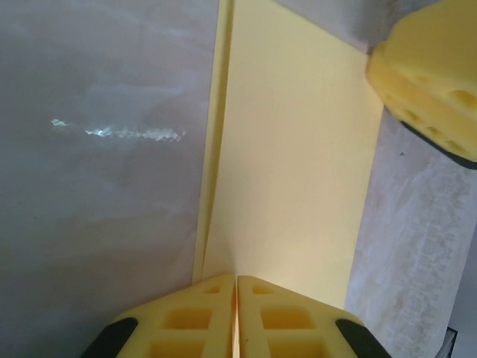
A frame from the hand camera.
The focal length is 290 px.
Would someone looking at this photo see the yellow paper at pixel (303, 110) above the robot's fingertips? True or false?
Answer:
True.
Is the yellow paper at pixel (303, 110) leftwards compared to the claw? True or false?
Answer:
False.
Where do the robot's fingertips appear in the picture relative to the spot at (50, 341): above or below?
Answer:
Above.
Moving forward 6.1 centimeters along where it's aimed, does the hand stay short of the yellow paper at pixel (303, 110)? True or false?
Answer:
False.
